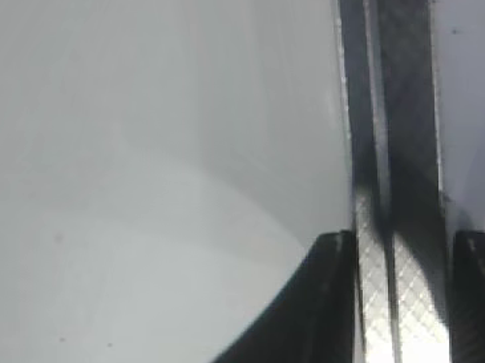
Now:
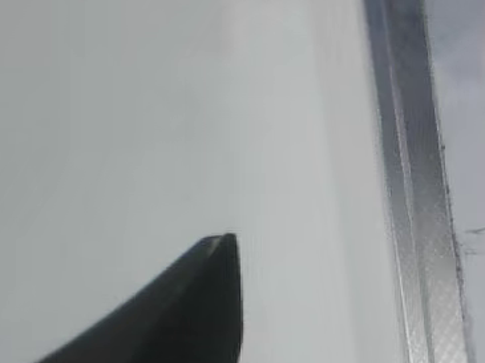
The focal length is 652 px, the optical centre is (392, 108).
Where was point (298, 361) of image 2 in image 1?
out of view
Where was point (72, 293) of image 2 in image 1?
out of view
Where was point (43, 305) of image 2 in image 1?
out of view
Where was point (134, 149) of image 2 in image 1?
out of view
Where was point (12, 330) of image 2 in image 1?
out of view
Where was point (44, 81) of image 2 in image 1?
out of view
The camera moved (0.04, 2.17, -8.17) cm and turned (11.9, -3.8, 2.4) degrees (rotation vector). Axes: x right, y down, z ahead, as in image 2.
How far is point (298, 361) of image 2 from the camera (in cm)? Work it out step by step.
In image 1: out of view, so can't triangulate
Depth by eye ~ 19.4 cm
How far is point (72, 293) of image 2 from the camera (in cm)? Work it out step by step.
In image 1: out of view, so can't triangulate
Depth by eye ~ 19.4 cm
